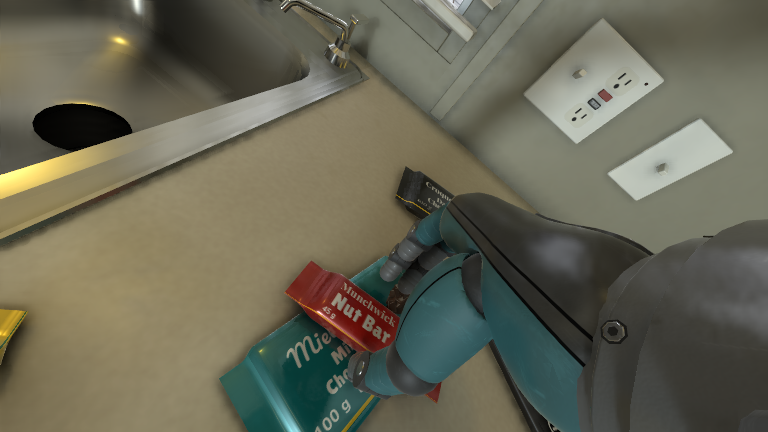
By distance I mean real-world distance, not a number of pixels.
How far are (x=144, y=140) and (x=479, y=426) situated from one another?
33.3 centimetres

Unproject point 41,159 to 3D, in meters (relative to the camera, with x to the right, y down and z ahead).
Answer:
(-0.378, -0.062, 0.297)

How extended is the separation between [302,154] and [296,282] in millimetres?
146

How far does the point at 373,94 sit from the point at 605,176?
411 millimetres

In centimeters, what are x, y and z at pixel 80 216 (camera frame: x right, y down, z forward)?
(-17.3, 0.0, 15.3)

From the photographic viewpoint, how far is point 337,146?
311 mm

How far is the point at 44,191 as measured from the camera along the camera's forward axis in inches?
5.88

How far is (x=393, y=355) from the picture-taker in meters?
0.104

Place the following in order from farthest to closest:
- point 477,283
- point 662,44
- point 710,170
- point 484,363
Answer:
point 710,170
point 662,44
point 484,363
point 477,283

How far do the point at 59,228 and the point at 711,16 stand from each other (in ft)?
2.086

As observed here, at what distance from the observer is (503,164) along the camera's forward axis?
0.504 m

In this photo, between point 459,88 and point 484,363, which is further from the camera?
point 459,88

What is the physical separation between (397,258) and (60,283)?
0.180 meters

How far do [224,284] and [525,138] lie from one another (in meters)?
0.488

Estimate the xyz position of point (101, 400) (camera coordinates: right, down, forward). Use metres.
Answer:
(-0.128, 0.084, 0.122)

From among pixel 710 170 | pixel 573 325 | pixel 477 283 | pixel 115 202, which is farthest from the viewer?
pixel 710 170

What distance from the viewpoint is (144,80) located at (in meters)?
0.418

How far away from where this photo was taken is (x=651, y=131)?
0.397 meters

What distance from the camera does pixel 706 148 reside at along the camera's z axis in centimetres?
38.0

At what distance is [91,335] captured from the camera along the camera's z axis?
0.131 m

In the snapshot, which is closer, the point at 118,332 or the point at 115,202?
the point at 118,332

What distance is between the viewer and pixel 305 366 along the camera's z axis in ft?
0.527
